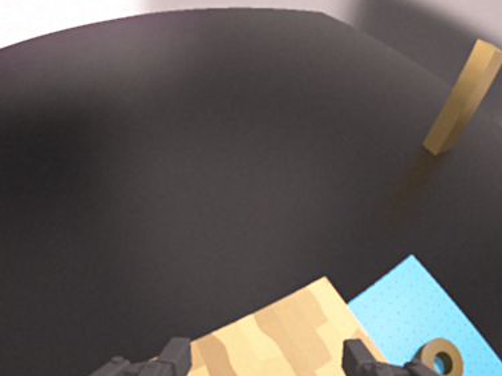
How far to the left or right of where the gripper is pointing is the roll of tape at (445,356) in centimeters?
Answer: right 22.6 centimetres
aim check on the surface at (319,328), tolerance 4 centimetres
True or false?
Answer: false
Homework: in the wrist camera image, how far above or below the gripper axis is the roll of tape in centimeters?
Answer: down 11.3 centimetres
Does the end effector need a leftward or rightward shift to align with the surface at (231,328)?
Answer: left
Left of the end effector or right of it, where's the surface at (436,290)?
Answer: right
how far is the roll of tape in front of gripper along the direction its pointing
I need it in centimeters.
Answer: approximately 18.7 centimetres
